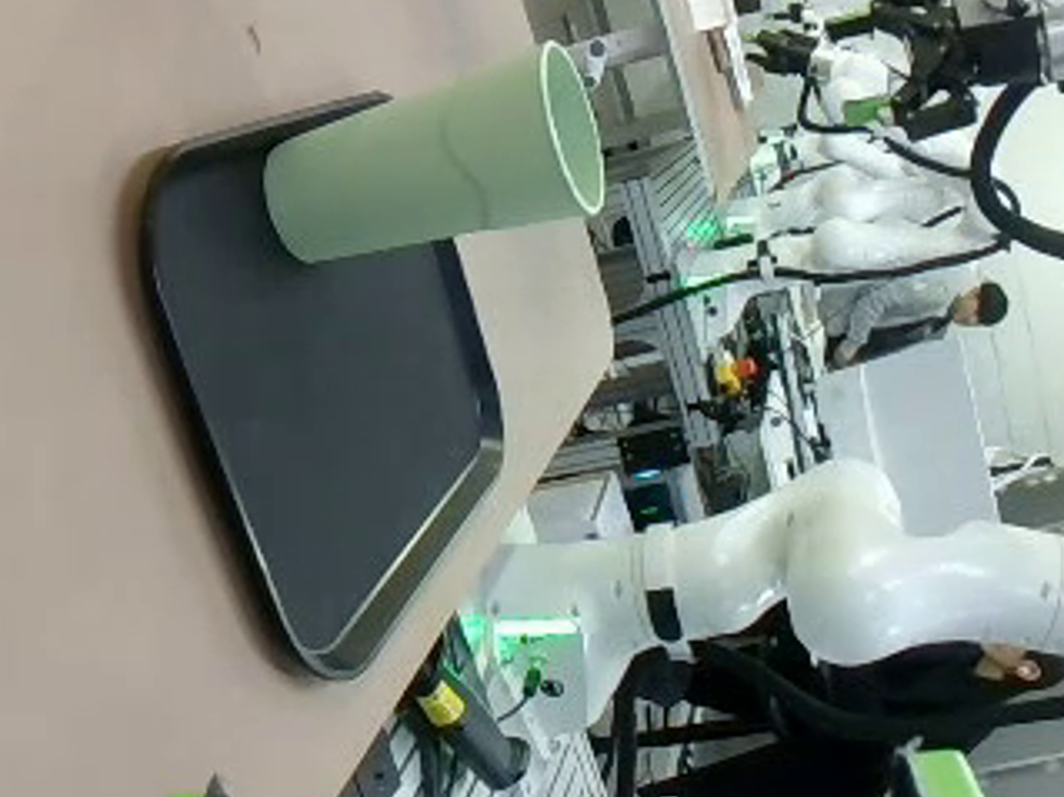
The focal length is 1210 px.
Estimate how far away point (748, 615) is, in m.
1.083
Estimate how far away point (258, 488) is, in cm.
54.2
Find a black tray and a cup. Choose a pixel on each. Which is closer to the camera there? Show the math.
Black tray: at (338, 398), depth ≈ 63.2 cm
Cup: at (481, 151), depth ≈ 55.2 cm
Depths: 55.2 < 63.2
Answer: cup
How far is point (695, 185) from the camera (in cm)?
301.7
